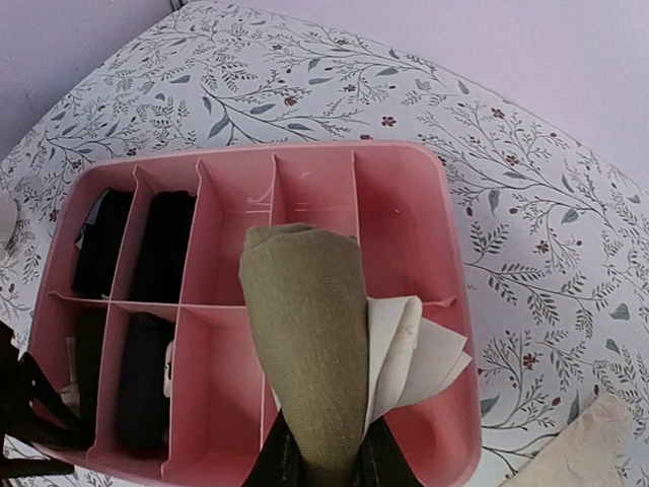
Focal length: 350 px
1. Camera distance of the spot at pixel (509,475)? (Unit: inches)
around 8.2 inches
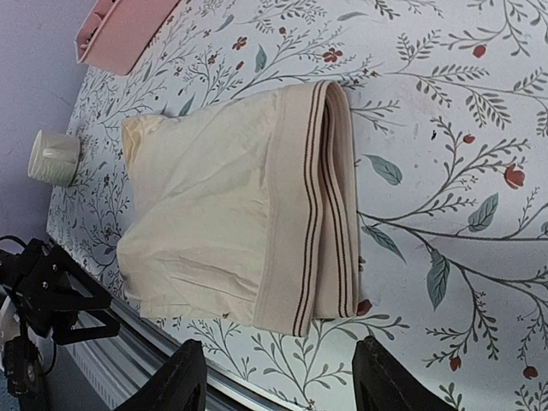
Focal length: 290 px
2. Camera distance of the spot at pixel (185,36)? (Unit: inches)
around 12.2 inches
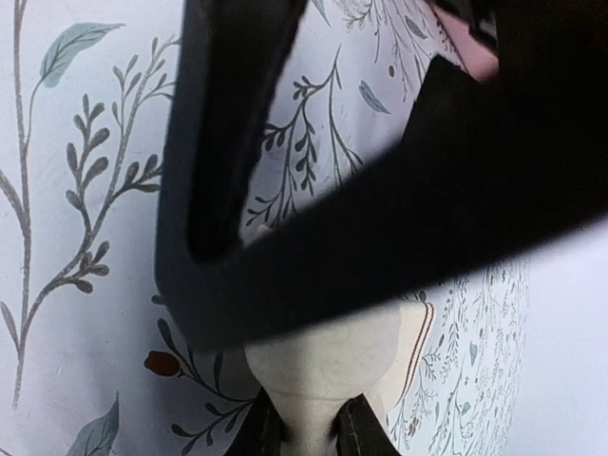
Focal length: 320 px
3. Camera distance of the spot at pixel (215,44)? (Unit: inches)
around 1.2 inches
